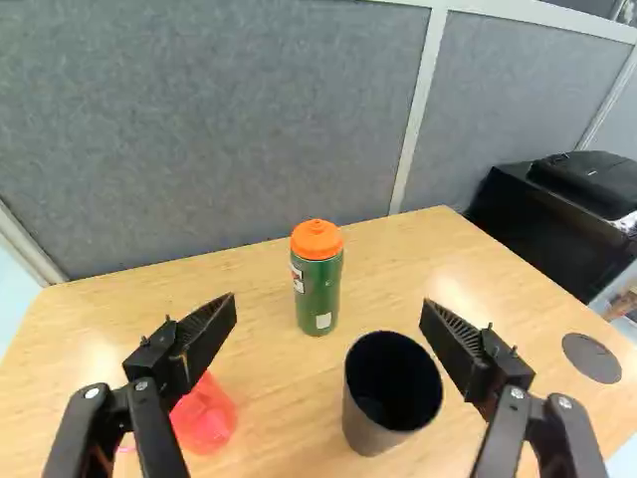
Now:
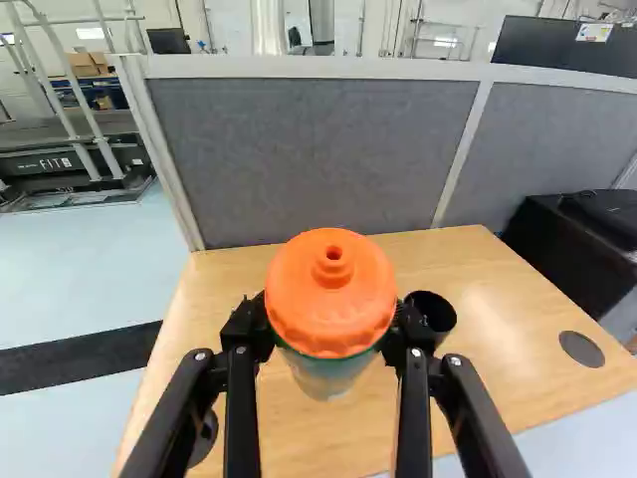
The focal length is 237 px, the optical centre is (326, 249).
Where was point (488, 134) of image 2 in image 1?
[446, 87]
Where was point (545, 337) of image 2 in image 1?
[546, 344]
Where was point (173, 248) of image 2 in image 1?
hidden
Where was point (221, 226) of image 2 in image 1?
[84, 243]
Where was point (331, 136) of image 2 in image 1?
[227, 91]
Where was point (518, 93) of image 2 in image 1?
[479, 27]
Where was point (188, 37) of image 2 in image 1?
hidden
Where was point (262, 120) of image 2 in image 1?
[97, 67]
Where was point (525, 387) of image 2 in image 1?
hidden
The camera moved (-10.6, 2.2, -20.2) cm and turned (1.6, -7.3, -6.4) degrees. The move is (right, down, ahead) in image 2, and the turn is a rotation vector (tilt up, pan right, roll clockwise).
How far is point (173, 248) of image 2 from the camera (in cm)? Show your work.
Match in image 1: hidden, so can't triangulate
Depth by eye ≈ 184.3 cm
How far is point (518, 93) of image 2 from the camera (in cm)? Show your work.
Match in image 1: (479, 27)
Lens distortion: too large to triangulate
Depth by eye ≈ 66.5 cm
